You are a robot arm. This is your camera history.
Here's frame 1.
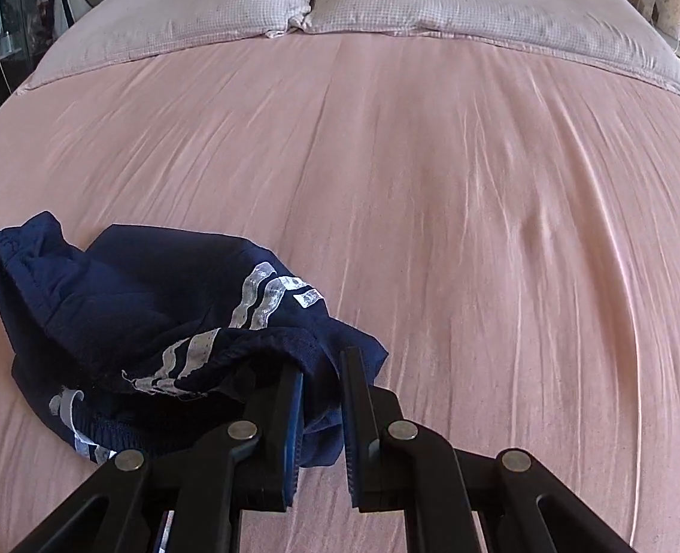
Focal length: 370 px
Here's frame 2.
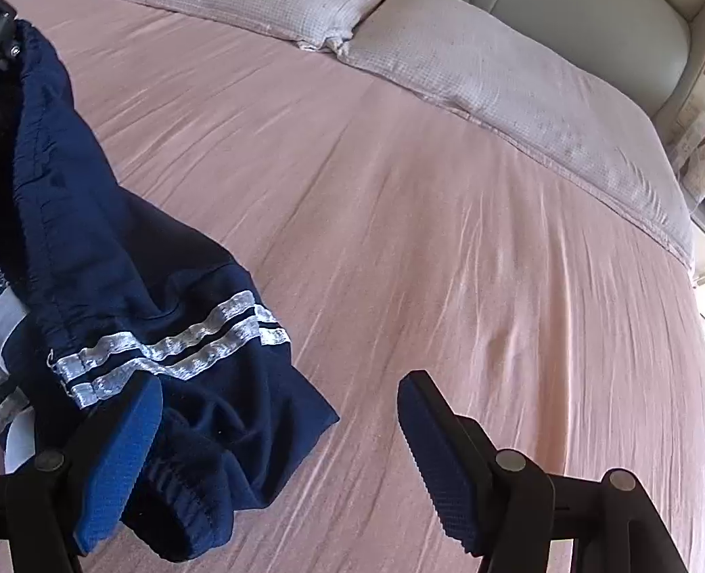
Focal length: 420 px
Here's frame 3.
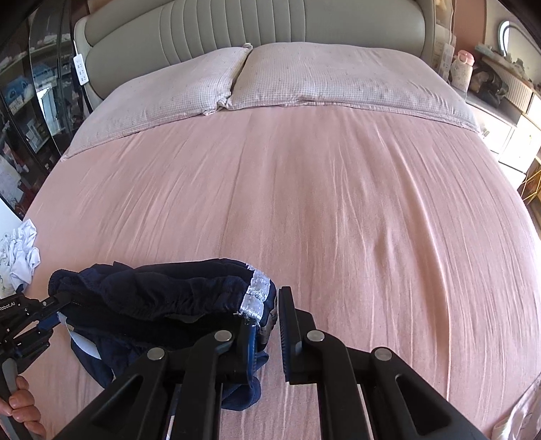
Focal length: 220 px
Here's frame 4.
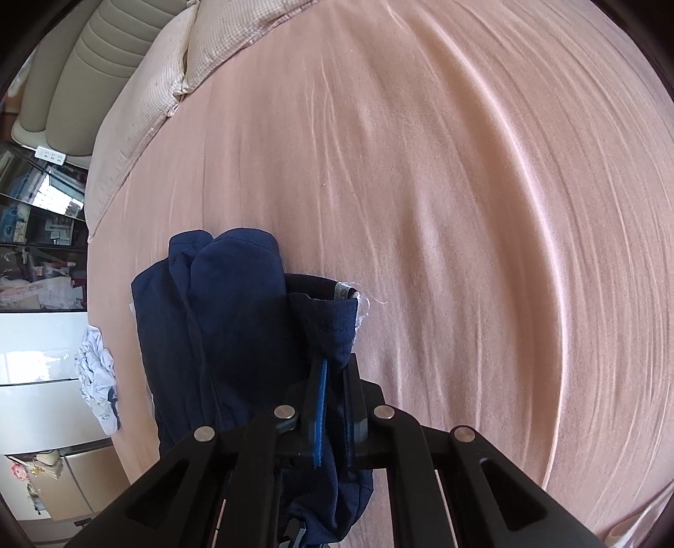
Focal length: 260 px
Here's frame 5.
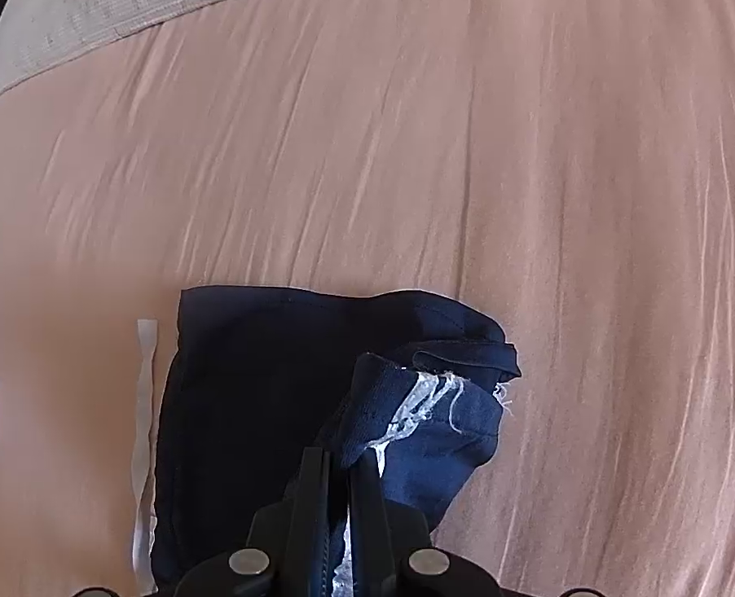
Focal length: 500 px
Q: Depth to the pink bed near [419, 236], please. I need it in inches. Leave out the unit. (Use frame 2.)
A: 13.7
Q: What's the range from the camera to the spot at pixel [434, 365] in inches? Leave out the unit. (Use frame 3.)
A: 5.3
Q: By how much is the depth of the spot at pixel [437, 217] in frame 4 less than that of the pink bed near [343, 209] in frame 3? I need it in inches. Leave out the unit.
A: 5.2
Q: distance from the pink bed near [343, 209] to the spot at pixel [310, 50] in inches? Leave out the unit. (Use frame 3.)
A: 23.0
